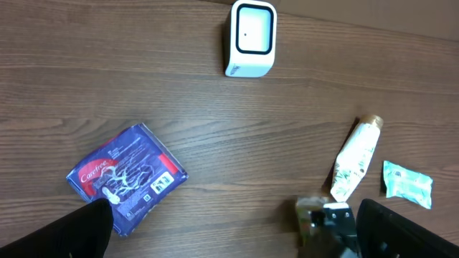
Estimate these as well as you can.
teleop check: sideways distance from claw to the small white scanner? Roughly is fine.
33 mm to the right

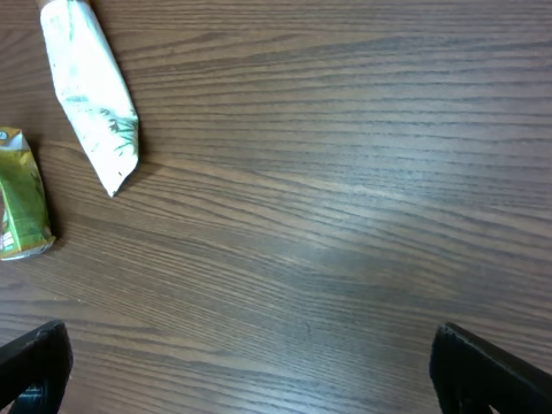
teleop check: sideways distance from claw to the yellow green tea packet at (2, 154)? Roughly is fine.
249 mm to the left

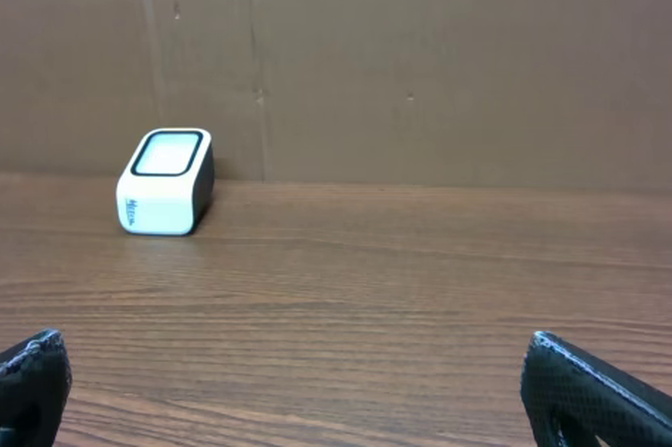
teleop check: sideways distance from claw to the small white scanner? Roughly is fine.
142 mm to the left

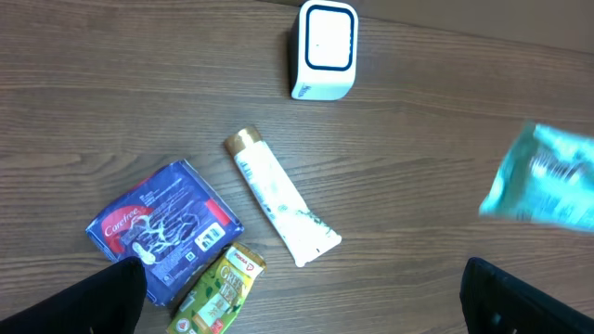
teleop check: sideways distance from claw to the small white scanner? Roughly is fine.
33 mm to the right

